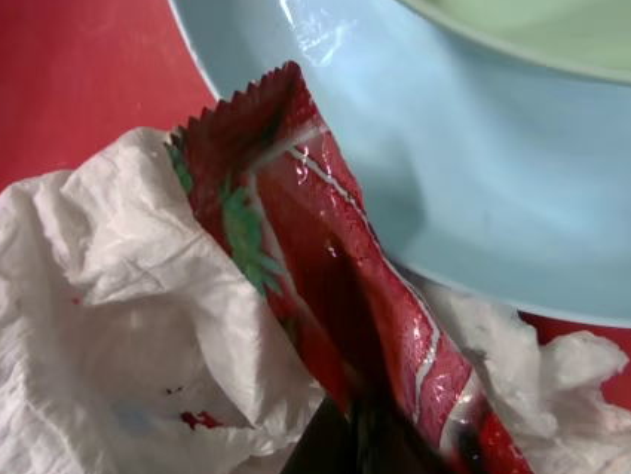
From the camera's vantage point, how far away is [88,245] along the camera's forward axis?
8.3 centimetres

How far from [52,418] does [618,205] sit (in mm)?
105

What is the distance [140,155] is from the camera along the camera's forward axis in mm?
78

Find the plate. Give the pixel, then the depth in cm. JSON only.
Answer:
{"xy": [551, 254], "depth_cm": 9.0}

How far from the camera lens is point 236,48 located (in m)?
0.101

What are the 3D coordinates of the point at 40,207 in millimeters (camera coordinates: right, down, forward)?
(-46, -5, 84)

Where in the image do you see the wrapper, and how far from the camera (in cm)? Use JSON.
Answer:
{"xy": [325, 254], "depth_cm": 8.3}

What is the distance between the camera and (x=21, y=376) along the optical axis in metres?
0.078

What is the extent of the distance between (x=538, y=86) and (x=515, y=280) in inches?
1.47

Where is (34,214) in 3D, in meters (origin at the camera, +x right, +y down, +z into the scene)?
(-0.047, -0.004, 0.084)

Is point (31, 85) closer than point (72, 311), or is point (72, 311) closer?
point (72, 311)

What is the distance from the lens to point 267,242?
8.4cm

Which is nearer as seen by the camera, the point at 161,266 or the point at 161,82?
the point at 161,266

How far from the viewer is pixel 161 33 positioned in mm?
124

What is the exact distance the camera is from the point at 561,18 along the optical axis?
87 millimetres

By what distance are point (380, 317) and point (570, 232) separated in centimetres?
4.3

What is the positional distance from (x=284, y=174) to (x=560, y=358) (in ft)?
0.209

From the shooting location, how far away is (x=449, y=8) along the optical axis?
9.4cm

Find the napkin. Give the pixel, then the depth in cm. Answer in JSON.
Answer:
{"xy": [76, 314], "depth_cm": 8.4}
